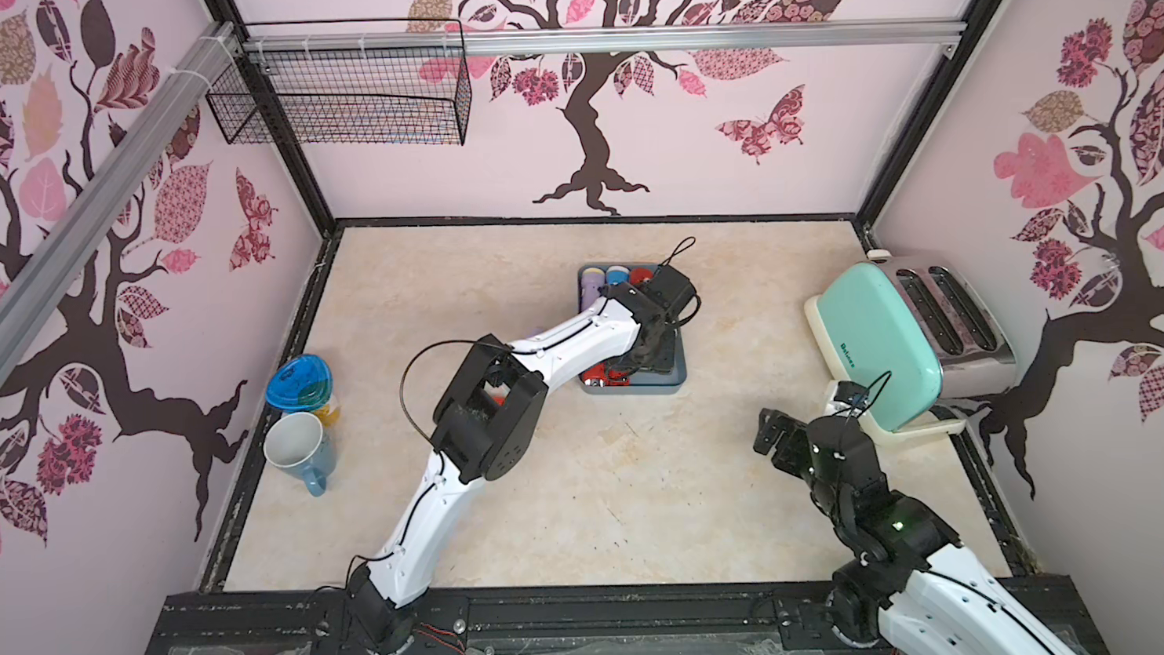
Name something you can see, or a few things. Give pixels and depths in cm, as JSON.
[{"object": "black base rail", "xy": [788, 623], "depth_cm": 74.5}]
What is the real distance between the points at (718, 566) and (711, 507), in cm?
8.2
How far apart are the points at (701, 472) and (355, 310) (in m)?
0.696
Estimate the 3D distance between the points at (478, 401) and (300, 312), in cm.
71.0
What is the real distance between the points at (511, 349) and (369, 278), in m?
0.654
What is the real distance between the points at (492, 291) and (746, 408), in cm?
51.6
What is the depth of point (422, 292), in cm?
111.9
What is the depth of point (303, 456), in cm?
80.6
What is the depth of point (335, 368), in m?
1.032
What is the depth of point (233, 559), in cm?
81.1
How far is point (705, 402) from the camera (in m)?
0.965
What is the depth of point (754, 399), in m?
0.963
